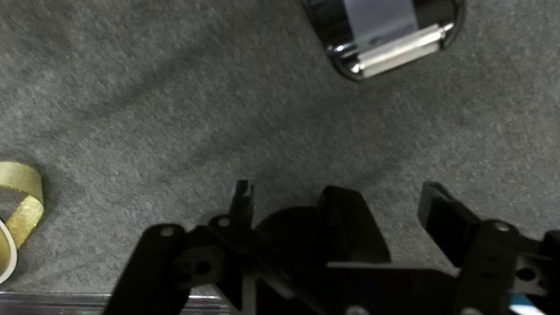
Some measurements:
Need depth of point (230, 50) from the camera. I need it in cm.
16.7

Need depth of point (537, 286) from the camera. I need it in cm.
11.4

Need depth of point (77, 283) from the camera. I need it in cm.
23.5

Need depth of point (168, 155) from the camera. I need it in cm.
19.3

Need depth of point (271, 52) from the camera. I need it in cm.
16.8

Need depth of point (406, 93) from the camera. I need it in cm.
17.6

